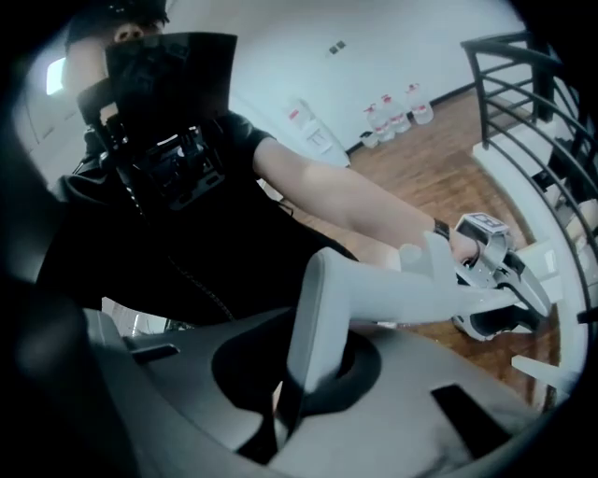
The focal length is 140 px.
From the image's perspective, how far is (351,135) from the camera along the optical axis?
1.796 meters

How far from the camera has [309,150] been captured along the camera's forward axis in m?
2.021

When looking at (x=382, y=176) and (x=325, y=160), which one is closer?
(x=382, y=176)

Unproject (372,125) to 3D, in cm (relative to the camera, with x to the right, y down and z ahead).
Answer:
(95.6, -149.5, 147.7)

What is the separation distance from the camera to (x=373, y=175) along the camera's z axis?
1528mm

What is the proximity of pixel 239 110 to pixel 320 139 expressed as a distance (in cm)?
120.9

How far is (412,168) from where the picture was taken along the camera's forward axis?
114.5cm

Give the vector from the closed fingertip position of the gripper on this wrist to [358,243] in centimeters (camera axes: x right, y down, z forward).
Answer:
(59.0, 0.1, 126.3)

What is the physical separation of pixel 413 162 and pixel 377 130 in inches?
29.00

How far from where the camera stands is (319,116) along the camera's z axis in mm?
1629

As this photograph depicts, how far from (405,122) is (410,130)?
12.4 centimetres

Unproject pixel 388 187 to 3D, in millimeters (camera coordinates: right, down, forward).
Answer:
(922, -533, 1308)

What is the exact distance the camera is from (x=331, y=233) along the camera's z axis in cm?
170.9

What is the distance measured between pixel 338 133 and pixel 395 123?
0.813 metres

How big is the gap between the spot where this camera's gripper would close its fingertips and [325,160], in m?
2.233

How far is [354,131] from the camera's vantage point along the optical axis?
1731 millimetres

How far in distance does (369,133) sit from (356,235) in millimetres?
1508

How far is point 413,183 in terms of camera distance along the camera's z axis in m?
1.093

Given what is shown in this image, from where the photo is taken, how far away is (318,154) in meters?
1.880

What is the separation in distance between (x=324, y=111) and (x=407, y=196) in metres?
1.580

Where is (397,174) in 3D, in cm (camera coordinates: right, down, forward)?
(103.9, -68.3, 127.2)

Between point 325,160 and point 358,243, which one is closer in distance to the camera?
point 358,243
